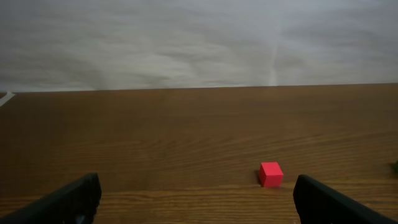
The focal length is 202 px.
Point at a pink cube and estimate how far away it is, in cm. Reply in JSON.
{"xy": [270, 175], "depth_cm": 29.6}
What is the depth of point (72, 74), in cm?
61.4
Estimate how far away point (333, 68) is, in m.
0.633
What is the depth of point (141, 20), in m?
0.550
